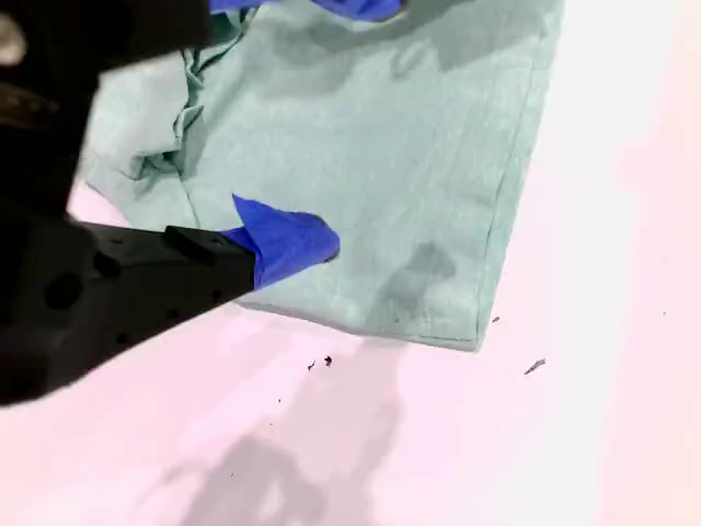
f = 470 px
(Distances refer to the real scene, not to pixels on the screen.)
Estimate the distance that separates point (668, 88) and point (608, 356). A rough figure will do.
around 0.09 m

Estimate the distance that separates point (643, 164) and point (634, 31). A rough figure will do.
around 0.05 m

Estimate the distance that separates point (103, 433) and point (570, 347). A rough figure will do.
around 0.17 m

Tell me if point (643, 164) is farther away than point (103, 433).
no

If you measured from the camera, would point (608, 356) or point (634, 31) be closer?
point (608, 356)

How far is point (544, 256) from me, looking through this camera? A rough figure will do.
around 0.14 m

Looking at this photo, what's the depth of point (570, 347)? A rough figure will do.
around 0.13 m

